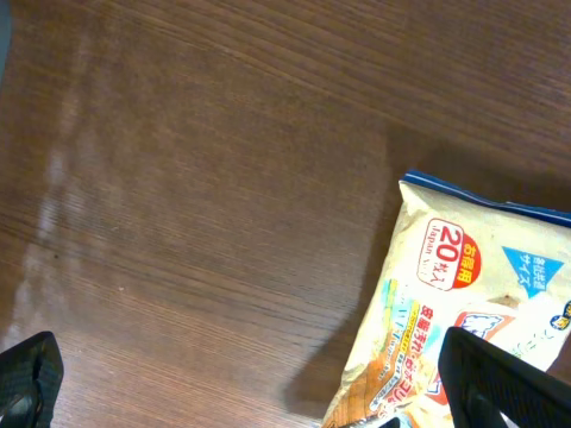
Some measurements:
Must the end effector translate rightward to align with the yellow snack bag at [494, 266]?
yes

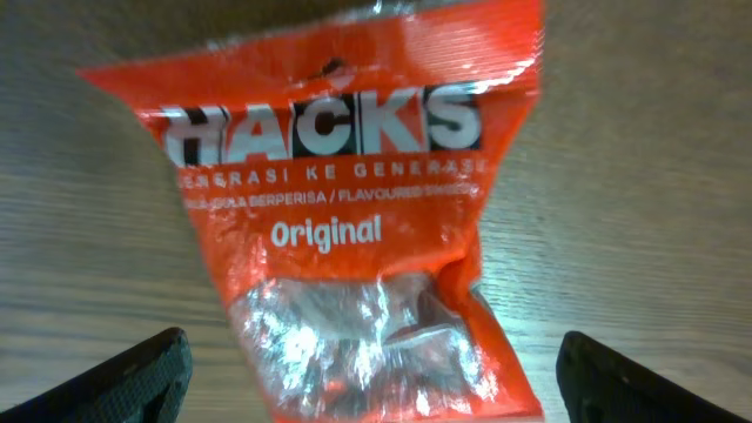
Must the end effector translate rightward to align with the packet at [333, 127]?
no

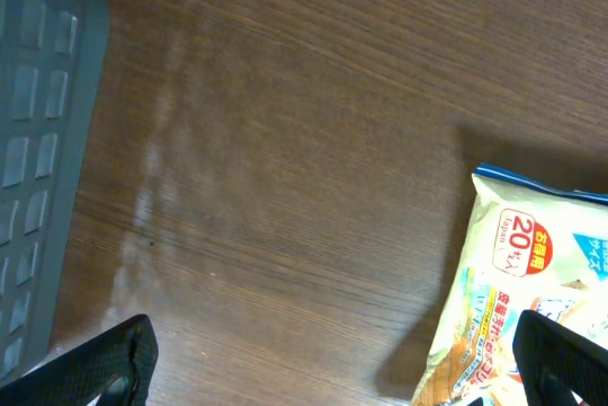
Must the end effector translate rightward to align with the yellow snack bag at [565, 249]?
yes

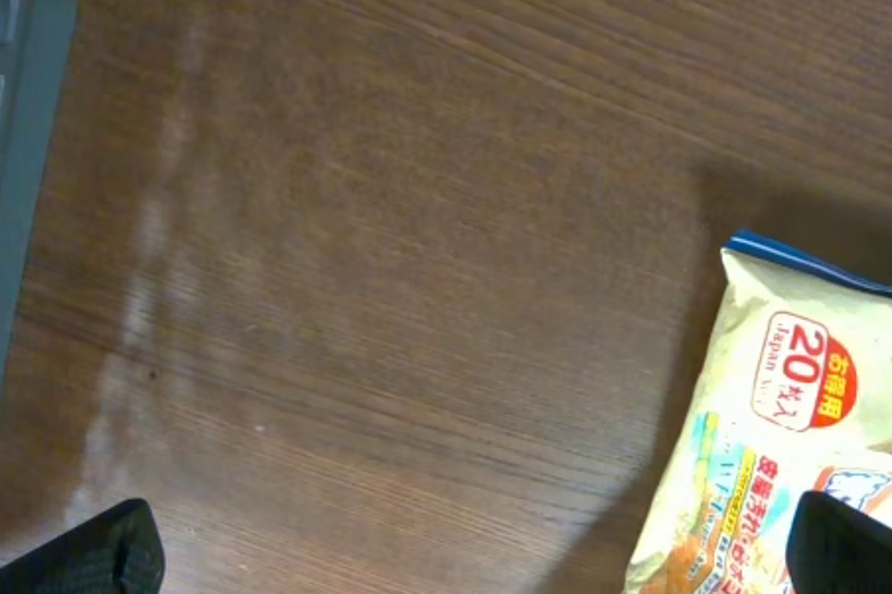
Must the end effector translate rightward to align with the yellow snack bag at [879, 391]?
yes

